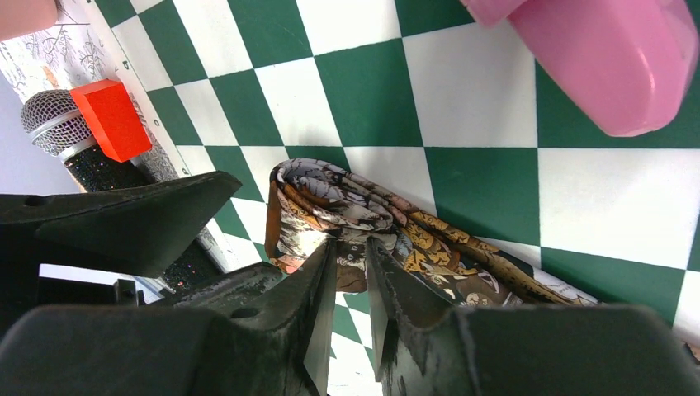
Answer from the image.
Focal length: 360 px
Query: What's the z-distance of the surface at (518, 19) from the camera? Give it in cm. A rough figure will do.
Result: 7 cm
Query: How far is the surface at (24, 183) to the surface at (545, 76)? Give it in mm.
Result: 681 mm
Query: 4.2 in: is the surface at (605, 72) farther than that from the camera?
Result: nope
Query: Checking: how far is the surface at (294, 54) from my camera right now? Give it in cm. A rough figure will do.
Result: 14 cm
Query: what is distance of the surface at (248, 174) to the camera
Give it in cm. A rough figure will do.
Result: 21 cm
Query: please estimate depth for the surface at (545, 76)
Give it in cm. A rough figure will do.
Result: 9 cm
